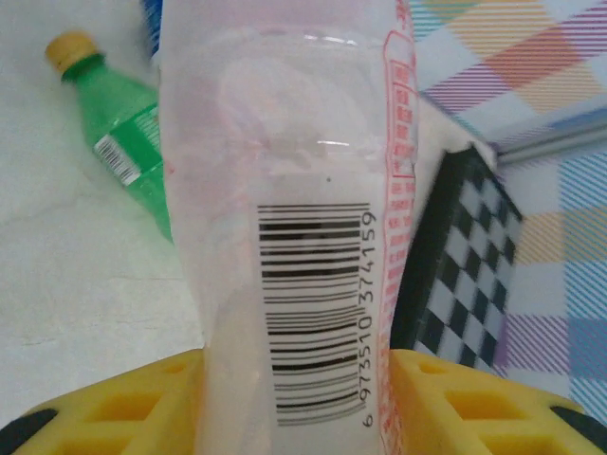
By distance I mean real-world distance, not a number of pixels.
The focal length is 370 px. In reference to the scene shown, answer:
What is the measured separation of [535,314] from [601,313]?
0.291 feet

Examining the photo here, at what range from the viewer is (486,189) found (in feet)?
1.754

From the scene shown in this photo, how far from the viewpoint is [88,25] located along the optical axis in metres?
0.276

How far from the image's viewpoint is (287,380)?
0.064 metres

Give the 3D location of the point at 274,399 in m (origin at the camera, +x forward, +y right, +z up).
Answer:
(0.064, -0.004, -0.030)

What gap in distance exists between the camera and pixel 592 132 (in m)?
0.585

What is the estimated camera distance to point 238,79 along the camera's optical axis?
69mm

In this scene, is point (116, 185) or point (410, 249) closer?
point (116, 185)

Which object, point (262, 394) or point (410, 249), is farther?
point (410, 249)

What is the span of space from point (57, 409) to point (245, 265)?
0.040 metres

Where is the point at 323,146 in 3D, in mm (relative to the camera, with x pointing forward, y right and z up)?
(67, 5, 15)

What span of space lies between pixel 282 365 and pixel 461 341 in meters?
0.451

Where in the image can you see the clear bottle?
(303, 237)

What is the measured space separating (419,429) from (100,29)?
13.08 inches

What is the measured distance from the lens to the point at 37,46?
25.4cm

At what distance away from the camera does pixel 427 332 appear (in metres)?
0.413

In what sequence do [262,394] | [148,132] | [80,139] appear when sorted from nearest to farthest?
1. [262,394]
2. [148,132]
3. [80,139]

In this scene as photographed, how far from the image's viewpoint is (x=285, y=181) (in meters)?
0.065
